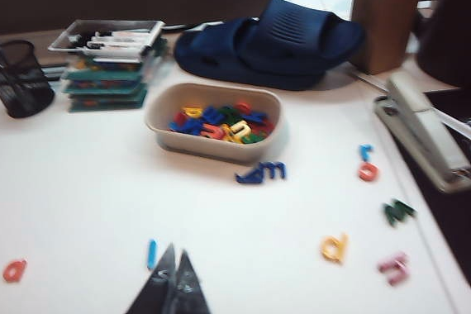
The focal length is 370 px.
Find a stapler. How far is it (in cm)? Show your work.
Location: (406, 111)
Endpoints: (407, 150), (441, 122)
Size in the image = sqrt((441 - 407)^2 + (150 - 122)^2) = 44 px
Actual size ≈ 5.2 cm
Depth = focal length * actual size / size in the image = 370 * 5.2 / 44 = 43.7 cm
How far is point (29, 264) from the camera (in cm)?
42.6
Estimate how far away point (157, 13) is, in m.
0.746
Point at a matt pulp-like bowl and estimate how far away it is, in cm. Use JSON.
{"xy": [188, 94], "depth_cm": 57.5}
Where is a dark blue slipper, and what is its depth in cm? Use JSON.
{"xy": [286, 49], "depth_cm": 55.6}
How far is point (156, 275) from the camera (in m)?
0.085
